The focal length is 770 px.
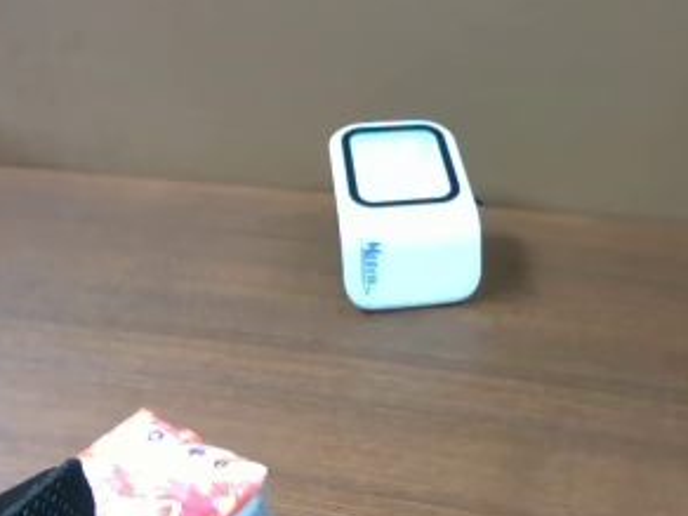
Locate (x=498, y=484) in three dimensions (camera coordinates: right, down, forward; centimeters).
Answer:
(7.2, 10.4, 35.0)

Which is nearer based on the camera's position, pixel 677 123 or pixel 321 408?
pixel 321 408

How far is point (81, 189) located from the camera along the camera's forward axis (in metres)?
0.700

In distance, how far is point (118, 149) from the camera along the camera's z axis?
0.722m

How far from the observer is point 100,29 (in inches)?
26.36

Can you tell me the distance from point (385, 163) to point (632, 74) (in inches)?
7.98

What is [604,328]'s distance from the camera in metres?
0.454

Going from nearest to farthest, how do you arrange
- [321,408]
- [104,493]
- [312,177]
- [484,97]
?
[104,493]
[321,408]
[484,97]
[312,177]

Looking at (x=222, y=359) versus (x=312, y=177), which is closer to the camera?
(x=222, y=359)

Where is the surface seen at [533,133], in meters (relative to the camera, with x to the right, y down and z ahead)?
(0.150, -0.099, 0.587)

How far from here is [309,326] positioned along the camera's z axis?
0.481 metres

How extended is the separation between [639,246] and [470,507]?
0.941ft

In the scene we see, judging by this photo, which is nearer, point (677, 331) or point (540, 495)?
point (540, 495)

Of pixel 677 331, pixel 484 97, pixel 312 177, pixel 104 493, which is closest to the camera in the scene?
pixel 104 493

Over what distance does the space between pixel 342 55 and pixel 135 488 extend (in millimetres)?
459

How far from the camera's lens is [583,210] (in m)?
0.605

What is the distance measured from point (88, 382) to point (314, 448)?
0.141 m

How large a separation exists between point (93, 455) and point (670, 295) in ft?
1.257

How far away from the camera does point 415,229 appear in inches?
18.52

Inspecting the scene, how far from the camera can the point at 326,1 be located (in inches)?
23.36

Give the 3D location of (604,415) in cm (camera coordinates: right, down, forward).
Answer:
(13.5, 8.2, 38.4)

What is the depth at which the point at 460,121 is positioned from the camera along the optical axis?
603 mm

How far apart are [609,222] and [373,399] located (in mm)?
277
